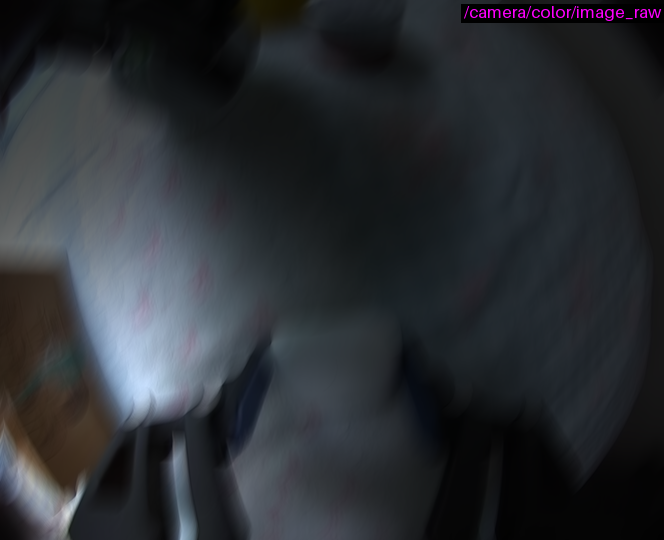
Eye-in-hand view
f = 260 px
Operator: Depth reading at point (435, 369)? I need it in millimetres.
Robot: about 120 mm
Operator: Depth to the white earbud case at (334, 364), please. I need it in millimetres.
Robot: about 102 mm
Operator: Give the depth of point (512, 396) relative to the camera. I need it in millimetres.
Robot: about 117 mm
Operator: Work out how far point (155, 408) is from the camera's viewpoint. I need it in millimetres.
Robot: about 125 mm
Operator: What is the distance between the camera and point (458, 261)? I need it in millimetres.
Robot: about 118 mm
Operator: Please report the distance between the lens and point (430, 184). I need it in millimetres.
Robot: about 118 mm
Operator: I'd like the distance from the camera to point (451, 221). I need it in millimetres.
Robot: about 118 mm
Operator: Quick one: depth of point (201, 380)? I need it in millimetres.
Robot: about 124 mm
